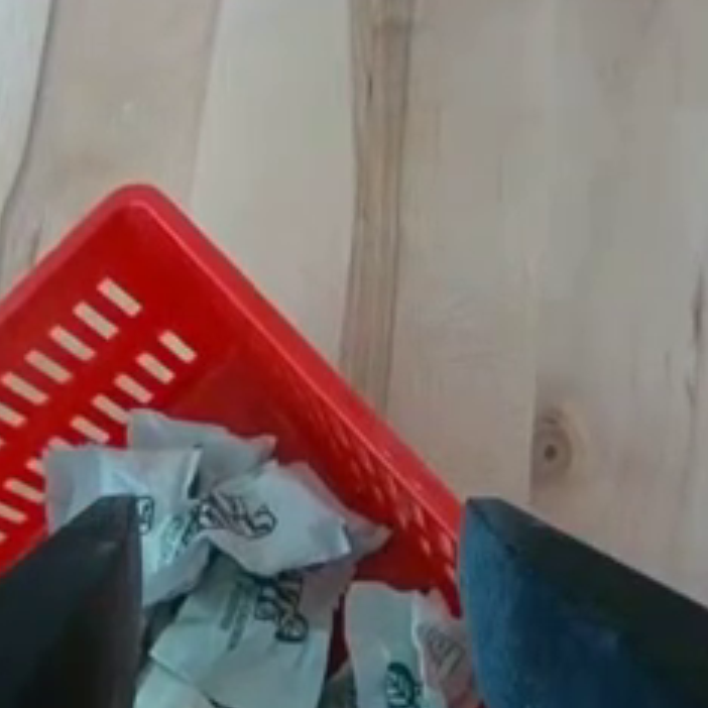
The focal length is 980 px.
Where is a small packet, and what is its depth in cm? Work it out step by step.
Location: (243, 642)
Endpoints: (180, 611), (327, 648)
Size in the image = sqrt((327 - 180)^2 + (648 - 611)^2) = 152 px
Physical size: about 2.8 cm
Depth = focal length * physical size / size in the image = 980 * 2.8 / 152 = 18.1 cm
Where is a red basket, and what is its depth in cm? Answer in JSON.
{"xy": [134, 325], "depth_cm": 21.2}
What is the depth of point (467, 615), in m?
0.103
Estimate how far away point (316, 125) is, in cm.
24.6
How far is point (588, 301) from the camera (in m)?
0.209
